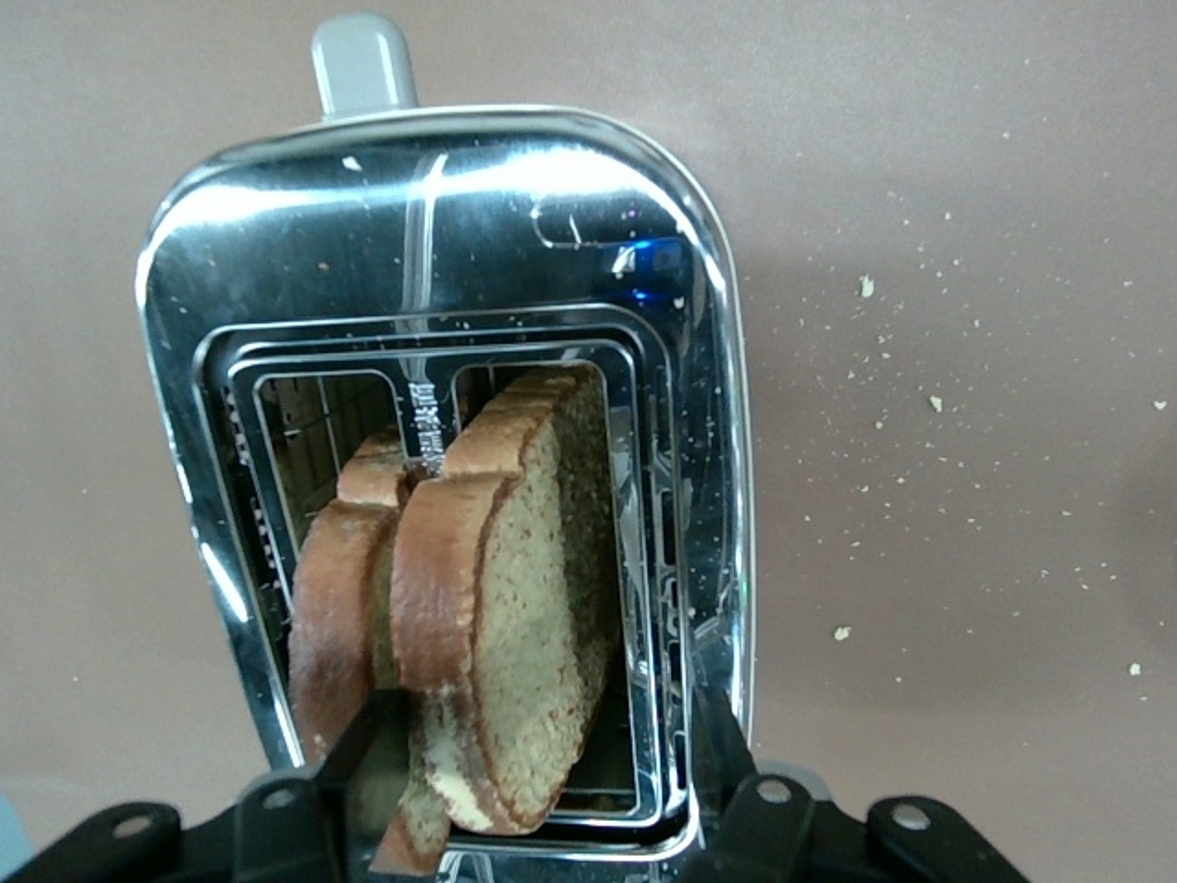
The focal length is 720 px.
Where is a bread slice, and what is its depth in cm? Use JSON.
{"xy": [504, 574], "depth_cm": 15.3}
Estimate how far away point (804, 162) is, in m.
0.308
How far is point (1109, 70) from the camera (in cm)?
28.3
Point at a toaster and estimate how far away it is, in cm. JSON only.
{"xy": [354, 275], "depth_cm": 16.1}
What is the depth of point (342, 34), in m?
0.193
